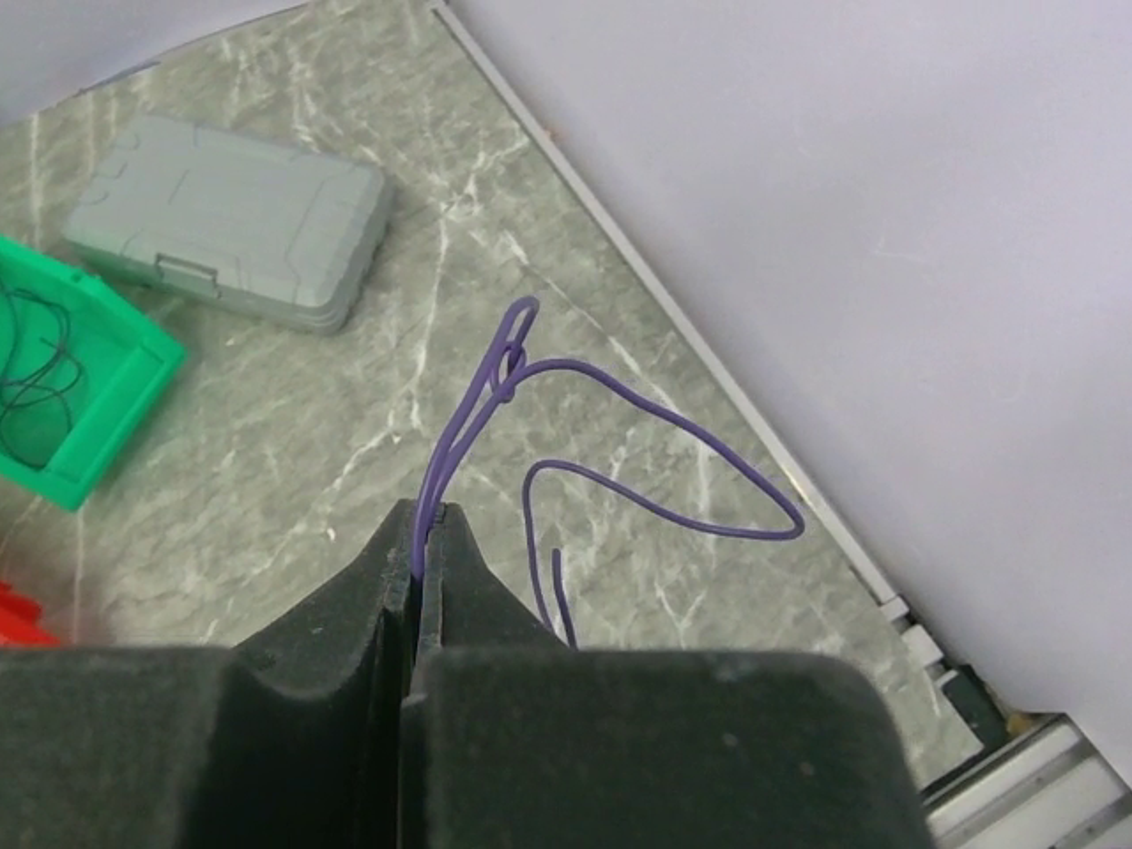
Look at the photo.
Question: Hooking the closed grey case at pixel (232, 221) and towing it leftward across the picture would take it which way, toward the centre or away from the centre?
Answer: Away from the centre.

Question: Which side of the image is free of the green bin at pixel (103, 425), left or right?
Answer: Right.

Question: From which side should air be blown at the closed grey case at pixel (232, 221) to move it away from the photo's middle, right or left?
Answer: Right.

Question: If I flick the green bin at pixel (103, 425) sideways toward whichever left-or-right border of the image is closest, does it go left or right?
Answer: Left.

